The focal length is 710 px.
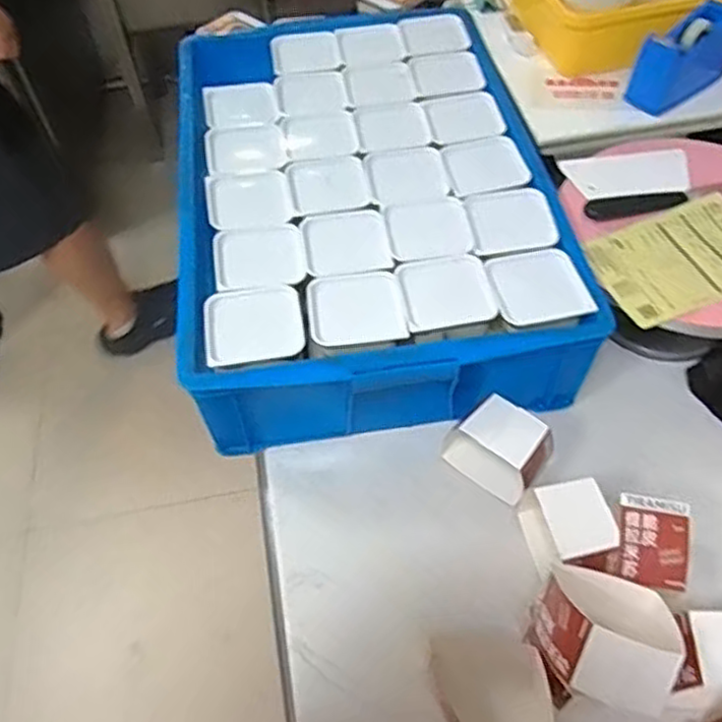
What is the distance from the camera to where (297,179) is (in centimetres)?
84.7

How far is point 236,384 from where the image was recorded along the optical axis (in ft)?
2.236

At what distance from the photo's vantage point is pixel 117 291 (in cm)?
172.2

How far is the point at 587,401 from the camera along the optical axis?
0.823 metres

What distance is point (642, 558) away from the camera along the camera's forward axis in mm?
629

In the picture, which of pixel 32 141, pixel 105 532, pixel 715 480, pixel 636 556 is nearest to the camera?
pixel 636 556

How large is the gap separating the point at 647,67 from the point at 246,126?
503 mm

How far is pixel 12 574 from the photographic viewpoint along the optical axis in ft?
5.493

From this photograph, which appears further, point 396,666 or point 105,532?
point 105,532

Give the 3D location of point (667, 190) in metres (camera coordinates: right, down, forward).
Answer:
(0.355, -0.197, 0.811)

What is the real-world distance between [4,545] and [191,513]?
1.590 feet

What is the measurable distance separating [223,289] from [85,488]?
3.946ft

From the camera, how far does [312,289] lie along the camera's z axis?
0.741 meters

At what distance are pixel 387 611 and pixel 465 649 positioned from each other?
8.1cm

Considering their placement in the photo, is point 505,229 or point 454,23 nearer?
point 505,229

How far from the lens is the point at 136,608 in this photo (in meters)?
1.528

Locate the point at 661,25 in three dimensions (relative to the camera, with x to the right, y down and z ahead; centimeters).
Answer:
(37.6, -42.0, 87.6)

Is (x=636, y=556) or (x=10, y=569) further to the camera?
(x=10, y=569)

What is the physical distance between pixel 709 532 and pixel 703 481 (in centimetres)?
6.1

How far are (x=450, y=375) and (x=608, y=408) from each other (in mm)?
236

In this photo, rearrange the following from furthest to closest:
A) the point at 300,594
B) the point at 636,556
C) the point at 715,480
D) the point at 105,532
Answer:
the point at 105,532
the point at 715,480
the point at 300,594
the point at 636,556

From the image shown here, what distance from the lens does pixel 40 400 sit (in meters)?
1.897

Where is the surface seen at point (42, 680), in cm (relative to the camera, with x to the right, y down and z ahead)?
(-68.0, 68.3, 152.6)
